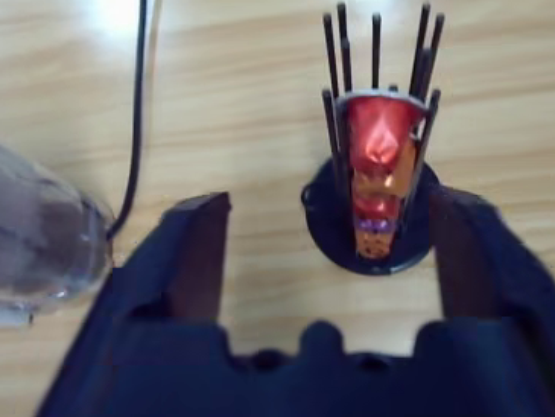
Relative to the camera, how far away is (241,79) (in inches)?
16.47

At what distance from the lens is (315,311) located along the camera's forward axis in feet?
1.133

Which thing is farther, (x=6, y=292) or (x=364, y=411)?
(x=6, y=292)

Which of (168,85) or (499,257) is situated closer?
(499,257)

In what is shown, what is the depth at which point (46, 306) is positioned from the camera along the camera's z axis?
14.32 inches

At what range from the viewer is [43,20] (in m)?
0.476

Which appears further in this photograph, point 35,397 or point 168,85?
point 168,85

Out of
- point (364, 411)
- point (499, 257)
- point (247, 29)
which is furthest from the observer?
point (247, 29)

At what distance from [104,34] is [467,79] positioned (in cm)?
34.6

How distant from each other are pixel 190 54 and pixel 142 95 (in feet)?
0.196

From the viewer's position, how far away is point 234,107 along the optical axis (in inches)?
16.20

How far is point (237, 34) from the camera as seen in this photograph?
0.434 metres

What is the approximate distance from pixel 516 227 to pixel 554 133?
90mm

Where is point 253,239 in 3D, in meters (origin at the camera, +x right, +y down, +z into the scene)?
(-0.020, 0.026, 0.372)

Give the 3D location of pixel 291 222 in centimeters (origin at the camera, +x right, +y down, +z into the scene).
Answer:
(1.1, 1.2, 37.0)

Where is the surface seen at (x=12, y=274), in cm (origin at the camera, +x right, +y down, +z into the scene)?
(-16.0, 4.0, 28.9)

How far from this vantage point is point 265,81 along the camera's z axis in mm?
414

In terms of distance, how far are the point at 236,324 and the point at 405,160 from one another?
0.217m

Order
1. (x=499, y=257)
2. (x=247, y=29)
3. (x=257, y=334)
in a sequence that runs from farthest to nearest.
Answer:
(x=247, y=29), (x=257, y=334), (x=499, y=257)

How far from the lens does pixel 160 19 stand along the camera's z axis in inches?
17.84

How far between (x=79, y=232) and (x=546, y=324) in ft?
1.097

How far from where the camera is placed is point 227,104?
0.413m

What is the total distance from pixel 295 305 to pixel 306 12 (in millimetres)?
272
